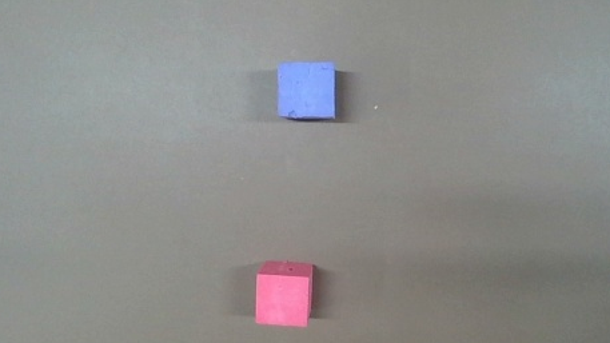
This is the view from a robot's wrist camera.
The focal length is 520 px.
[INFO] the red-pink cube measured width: 7 centimeters
